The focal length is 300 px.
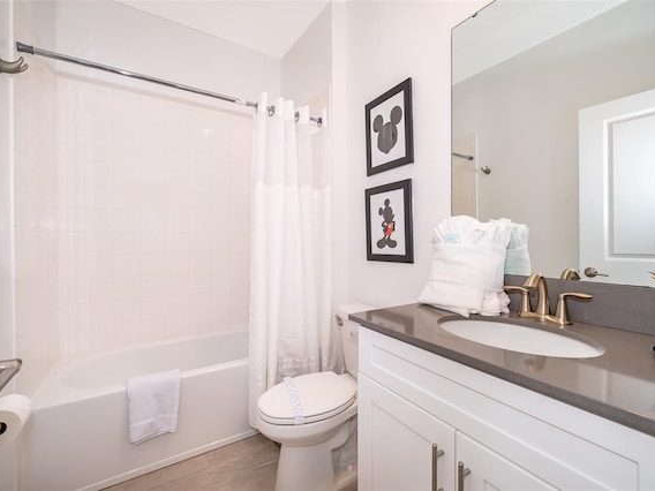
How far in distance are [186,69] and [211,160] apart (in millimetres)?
665

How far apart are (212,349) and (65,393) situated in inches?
38.5

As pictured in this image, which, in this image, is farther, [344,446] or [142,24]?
[142,24]

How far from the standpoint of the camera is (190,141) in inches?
89.1

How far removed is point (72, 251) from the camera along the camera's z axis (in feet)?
6.18

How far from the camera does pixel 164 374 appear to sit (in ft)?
5.08

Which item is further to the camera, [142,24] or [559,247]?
[142,24]

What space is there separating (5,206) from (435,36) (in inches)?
76.9

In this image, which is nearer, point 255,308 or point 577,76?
point 577,76

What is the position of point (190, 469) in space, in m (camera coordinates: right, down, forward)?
(-0.70, 1.14, 1.53)

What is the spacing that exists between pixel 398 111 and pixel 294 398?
4.72 ft

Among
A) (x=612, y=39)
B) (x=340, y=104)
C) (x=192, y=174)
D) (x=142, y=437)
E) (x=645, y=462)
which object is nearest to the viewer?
(x=645, y=462)

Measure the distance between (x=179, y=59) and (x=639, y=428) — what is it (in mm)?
2838

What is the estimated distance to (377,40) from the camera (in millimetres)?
1675

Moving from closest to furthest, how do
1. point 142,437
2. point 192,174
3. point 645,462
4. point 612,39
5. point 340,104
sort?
point 645,462, point 612,39, point 142,437, point 340,104, point 192,174

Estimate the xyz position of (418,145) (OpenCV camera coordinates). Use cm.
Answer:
(43, -48, 145)

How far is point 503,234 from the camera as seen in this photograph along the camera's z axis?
107 centimetres

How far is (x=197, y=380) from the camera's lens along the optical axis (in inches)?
63.3

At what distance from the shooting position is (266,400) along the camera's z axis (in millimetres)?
1303

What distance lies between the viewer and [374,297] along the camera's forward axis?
1.72 meters

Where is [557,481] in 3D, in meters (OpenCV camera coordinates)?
(0.42, 0.43, 0.55)

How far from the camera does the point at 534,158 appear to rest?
1.07 meters

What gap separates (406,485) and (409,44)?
5.88 feet
